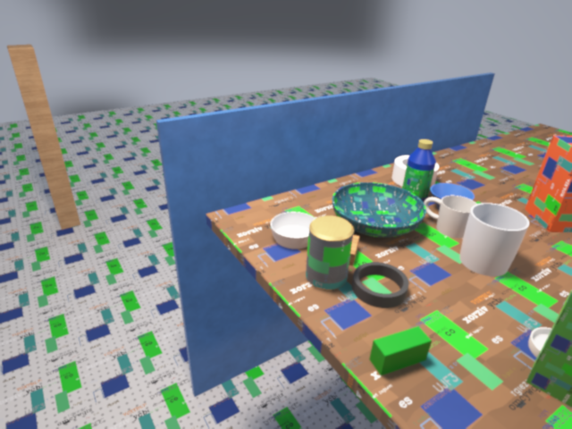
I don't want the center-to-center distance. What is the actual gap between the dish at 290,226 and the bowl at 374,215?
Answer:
1.8 in
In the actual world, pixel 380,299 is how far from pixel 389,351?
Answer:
5.1 in
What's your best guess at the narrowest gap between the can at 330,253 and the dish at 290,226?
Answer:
2.1 in
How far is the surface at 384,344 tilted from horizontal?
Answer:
1°
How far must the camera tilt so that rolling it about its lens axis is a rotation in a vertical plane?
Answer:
31°
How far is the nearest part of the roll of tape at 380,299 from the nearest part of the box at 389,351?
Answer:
3.1 in
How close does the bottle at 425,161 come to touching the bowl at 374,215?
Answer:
1.8 in
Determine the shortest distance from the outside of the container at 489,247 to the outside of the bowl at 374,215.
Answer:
3.2 in
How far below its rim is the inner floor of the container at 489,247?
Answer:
3.9 in
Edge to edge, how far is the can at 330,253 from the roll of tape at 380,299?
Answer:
0.4 in
